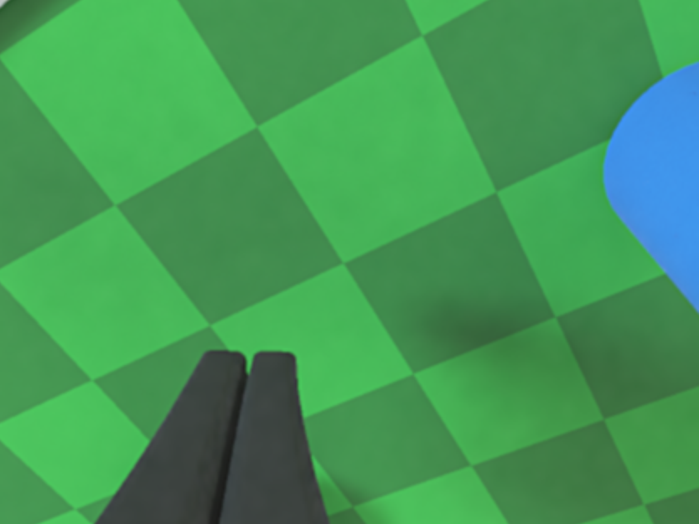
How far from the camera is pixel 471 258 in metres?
0.125

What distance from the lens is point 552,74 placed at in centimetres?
10.7

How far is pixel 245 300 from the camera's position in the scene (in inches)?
5.10

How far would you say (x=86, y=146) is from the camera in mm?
112

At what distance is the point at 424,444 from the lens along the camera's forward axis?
0.150 m

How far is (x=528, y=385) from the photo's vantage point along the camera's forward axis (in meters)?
0.142

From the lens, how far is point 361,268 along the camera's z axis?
0.413 ft

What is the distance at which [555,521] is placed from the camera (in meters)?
0.164

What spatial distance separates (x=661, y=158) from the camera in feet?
0.318
